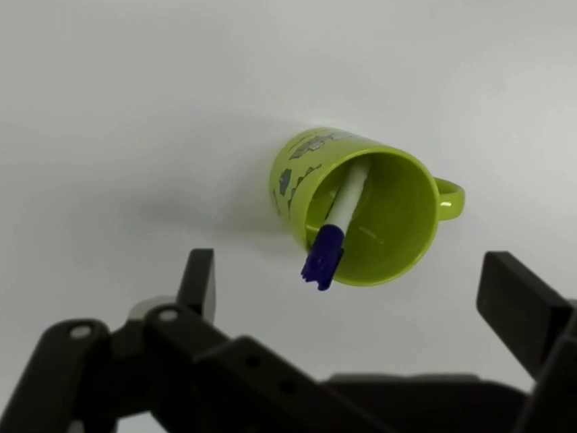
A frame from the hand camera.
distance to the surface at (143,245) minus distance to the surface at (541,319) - 22.0 centimetres
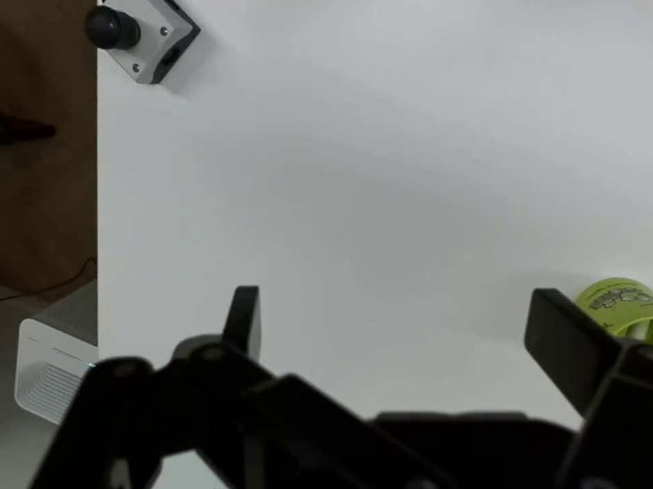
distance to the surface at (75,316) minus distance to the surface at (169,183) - 46.8 centimetres
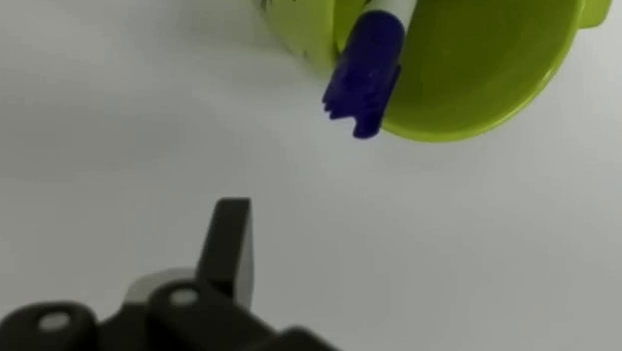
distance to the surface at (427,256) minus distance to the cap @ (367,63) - 16.7 centimetres
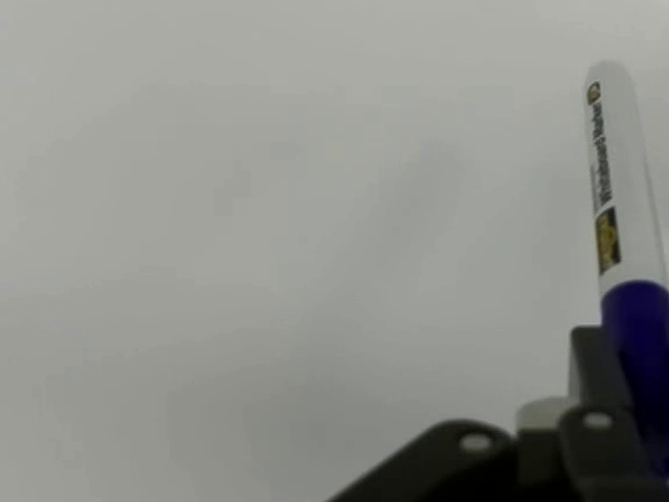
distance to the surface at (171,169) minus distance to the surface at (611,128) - 15.9 centimetres
